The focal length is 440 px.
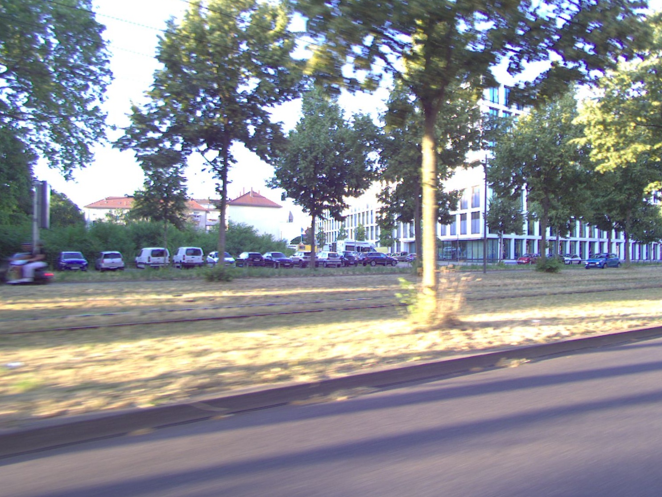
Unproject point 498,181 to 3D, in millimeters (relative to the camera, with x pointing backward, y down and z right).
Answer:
(-28451, -4132, 10772)

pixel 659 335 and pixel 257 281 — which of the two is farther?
pixel 257 281

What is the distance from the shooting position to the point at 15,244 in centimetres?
3450

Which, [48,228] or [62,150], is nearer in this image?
[62,150]

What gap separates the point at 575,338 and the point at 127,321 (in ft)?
24.2

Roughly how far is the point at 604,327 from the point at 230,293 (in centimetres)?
893

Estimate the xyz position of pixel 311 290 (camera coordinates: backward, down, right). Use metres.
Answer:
(-13.01, 1.21, -0.59)

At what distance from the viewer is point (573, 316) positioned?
27.2ft

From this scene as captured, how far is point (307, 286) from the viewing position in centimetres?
1426

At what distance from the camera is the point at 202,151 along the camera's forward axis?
18410mm

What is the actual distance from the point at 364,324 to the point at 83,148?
28.5m

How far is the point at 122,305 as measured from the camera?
31.1 ft

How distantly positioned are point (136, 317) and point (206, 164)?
921 cm

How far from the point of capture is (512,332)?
21.7ft

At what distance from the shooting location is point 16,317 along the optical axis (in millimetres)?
7812

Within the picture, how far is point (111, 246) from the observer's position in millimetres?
39939

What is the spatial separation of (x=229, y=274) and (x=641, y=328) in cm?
1226

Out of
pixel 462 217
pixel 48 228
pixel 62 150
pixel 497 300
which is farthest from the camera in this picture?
pixel 462 217

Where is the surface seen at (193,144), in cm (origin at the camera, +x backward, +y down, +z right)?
(-1761, -405, -557)

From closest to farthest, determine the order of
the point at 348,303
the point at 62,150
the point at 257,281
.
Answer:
the point at 348,303 → the point at 257,281 → the point at 62,150

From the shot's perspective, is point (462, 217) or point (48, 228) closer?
point (48, 228)

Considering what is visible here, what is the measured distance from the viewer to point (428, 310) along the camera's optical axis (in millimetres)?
6957

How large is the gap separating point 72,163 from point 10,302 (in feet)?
81.2
